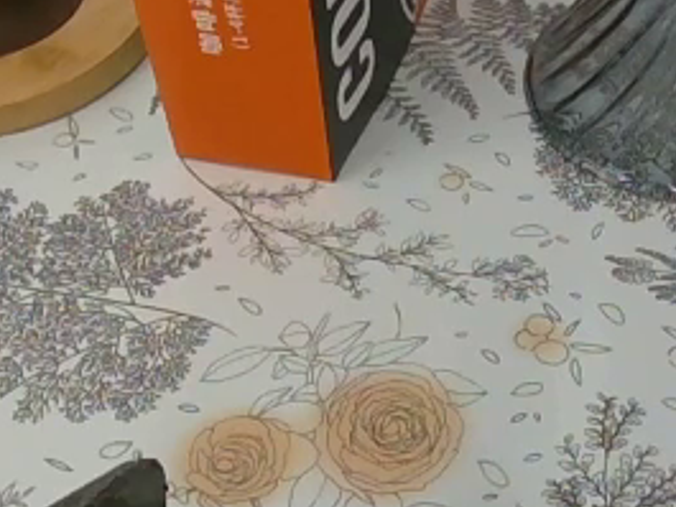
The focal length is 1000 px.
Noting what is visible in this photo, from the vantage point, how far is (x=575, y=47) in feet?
1.077

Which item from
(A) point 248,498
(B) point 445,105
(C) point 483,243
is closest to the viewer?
(A) point 248,498

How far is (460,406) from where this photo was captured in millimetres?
269

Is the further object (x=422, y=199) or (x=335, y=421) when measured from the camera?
(x=422, y=199)

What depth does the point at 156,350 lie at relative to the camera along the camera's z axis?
293 millimetres

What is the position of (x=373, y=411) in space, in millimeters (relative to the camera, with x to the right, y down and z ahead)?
(10, 43, 272)

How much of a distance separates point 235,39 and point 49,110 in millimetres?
97

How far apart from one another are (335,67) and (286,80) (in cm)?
1.5

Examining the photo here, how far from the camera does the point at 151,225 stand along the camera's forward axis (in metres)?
0.325

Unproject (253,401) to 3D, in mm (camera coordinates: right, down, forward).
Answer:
(-23, 41, 278)

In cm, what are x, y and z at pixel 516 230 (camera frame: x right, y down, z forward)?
(5.5, -0.7, 30.8)

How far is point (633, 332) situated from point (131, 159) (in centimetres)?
17.4

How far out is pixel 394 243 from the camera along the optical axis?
309mm

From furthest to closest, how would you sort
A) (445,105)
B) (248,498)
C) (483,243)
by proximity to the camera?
(445,105), (483,243), (248,498)

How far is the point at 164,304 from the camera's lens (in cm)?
30.4

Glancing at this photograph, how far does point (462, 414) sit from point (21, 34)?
0.209 meters

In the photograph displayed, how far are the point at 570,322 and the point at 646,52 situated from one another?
0.295ft

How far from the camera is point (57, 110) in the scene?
14.14 inches

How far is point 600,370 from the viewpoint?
271 mm

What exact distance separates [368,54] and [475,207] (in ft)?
0.192

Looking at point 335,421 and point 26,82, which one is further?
point 26,82

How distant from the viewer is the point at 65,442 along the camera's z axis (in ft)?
0.906

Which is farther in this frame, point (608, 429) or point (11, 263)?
point (11, 263)
